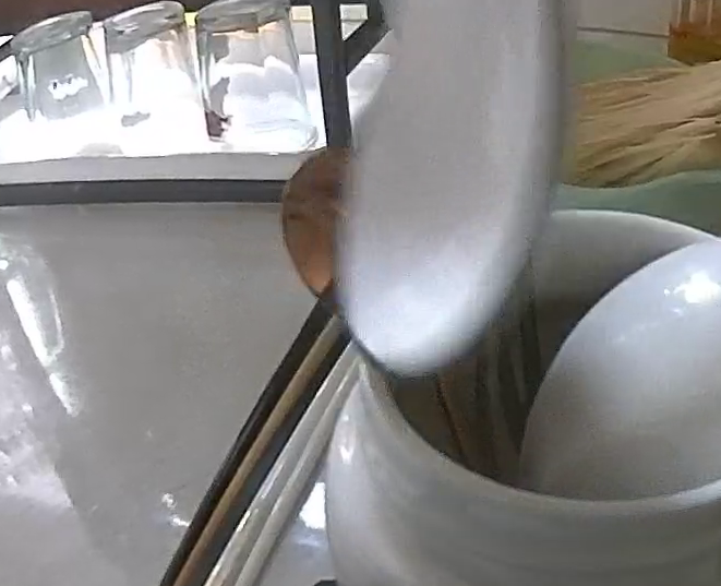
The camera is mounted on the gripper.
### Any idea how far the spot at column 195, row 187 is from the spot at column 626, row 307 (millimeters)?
about 334 mm

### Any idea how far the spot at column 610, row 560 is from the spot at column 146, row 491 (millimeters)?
about 213 mm

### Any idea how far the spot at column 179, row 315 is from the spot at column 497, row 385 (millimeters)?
about 243 mm

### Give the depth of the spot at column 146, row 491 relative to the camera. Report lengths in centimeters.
about 26.1 cm

